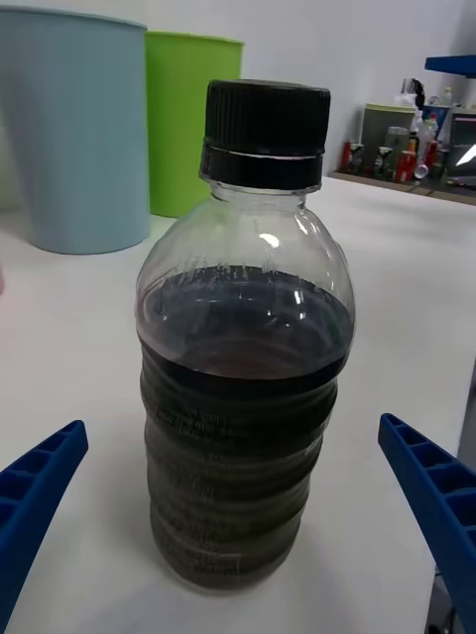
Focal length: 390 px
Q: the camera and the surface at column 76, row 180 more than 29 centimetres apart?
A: Yes
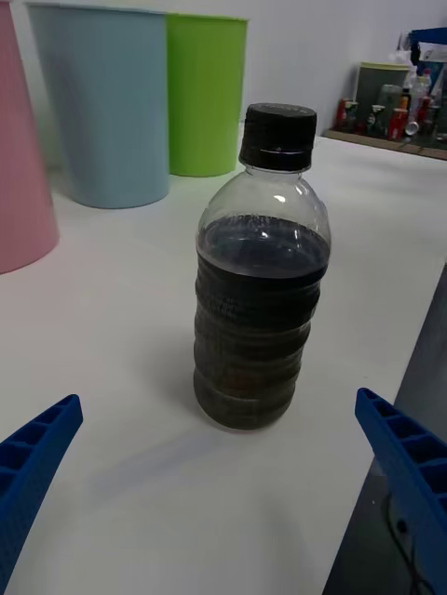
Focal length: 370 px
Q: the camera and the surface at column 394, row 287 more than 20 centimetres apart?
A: Yes
